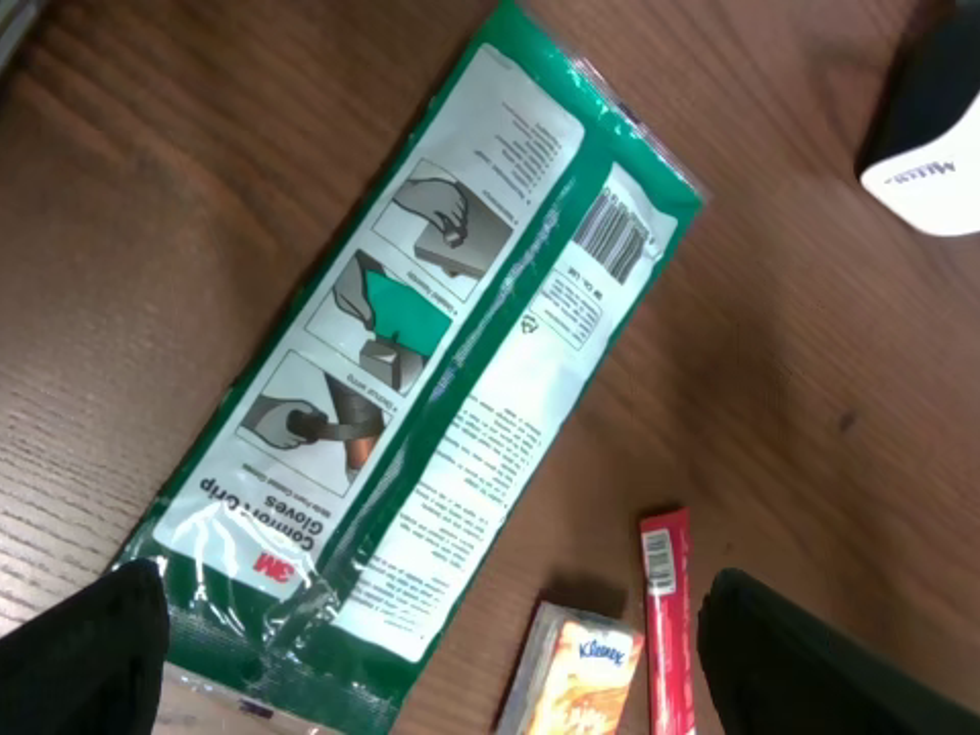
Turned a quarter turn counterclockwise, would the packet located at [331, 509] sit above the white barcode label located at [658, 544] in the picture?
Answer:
no
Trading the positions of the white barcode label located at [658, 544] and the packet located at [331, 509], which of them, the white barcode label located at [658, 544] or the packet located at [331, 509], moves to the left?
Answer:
the white barcode label
